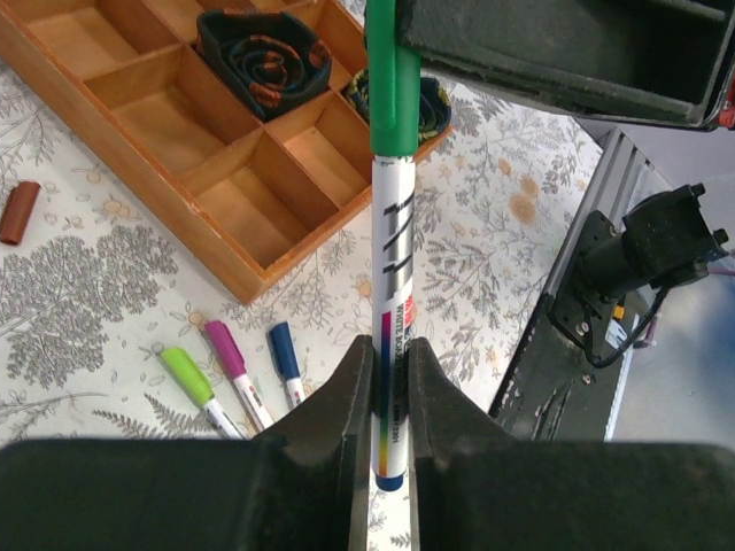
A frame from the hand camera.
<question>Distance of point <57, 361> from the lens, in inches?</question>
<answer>approx. 11.8 inches</answer>
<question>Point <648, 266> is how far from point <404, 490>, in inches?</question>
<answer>approx. 12.4 inches</answer>
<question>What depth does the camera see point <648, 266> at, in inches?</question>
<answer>approx. 18.2 inches</answer>
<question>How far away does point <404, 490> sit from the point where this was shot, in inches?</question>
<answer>approx. 14.2 inches</answer>
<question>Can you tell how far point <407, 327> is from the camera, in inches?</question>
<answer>approx. 5.0 inches</answer>
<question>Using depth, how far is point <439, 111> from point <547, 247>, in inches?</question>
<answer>approx. 8.0 inches</answer>
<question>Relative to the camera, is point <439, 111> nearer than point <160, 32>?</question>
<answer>no</answer>
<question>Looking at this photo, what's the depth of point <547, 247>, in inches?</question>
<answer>approx. 21.7 inches</answer>
